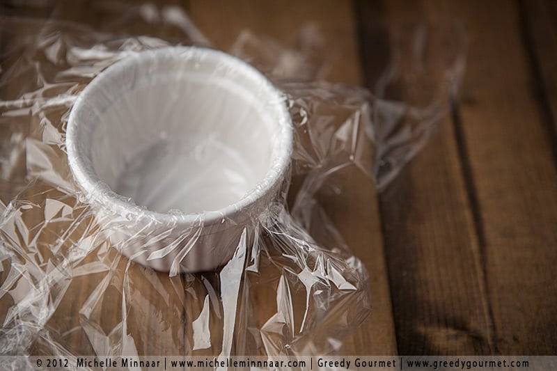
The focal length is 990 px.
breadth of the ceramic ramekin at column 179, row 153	89 millimetres.
